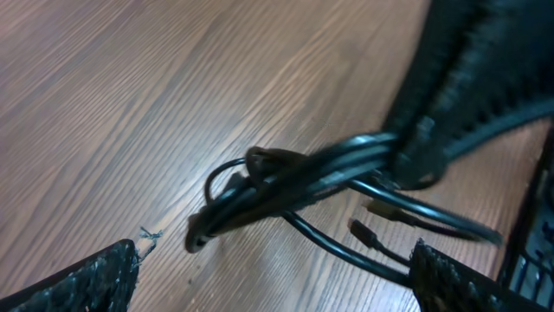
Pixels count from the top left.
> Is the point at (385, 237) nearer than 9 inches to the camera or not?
No
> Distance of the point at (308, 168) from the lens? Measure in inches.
Approx. 3.6 inches
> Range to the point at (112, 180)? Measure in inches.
Approx. 12.3 inches
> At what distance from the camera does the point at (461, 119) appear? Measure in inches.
Approx. 3.4 inches
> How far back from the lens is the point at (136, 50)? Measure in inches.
Approx. 14.3 inches
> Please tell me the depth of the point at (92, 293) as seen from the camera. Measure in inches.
Approx. 2.9 inches
